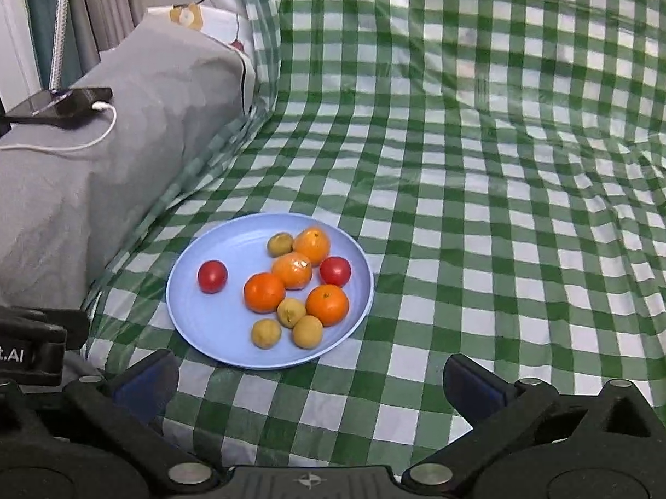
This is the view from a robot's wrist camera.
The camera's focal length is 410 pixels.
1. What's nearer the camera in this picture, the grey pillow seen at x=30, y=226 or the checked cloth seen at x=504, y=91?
the grey pillow
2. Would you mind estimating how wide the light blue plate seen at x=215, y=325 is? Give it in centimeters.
19.6 cm
